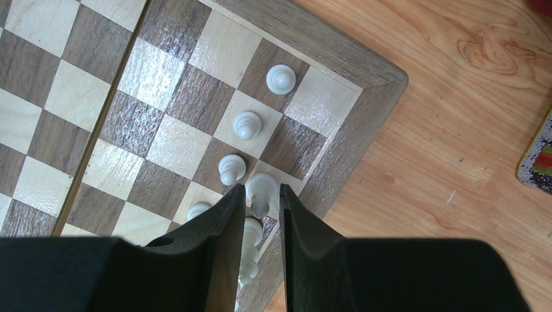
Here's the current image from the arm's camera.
Q: Tell me whether the jaws would still fall short of the board at <355, 68> once pushed 120 mm along their axis. Answer yes or no.
A: no
Q: The pawn at <231, 168> — how far ahead of the fingertips along the approach axis? Use a full sentence.
A: Depth-wise, along the approach, the pawn at <231, 168> lies in front of the fingers by 16 mm.
Q: The board at <355, 68> sideways from the fingers: how far? Use a full sentence.
A: The left-right offset of the board at <355, 68> with respect to the end effector is 51 mm right.
Q: Looking at the gripper, is the pawn at <231, 168> off to its left or its right? Use a full sentence.
A: With respect to the fingers, the pawn at <231, 168> is located on the left.
